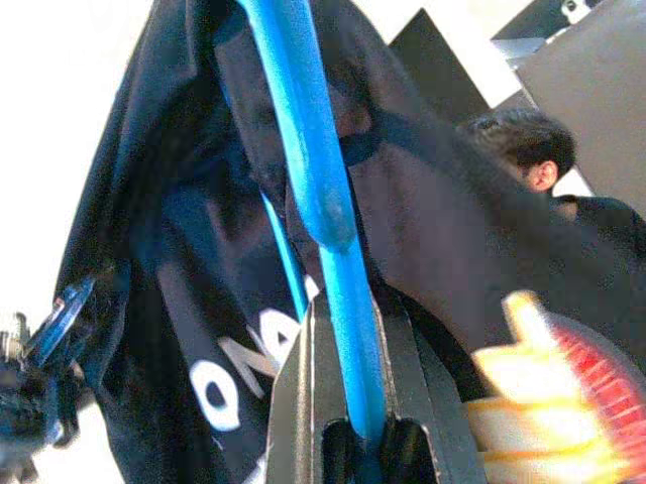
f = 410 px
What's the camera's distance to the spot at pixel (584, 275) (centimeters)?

Approximately 8.7 centimeters.

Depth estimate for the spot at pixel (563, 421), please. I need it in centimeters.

Approximately 7.7 centimeters.

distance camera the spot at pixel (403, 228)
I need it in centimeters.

Approximately 10.2 centimeters.

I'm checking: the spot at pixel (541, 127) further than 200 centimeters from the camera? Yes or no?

No.

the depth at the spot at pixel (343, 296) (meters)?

Approximately 0.060 meters.

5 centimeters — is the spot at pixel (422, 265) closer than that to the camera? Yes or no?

No.

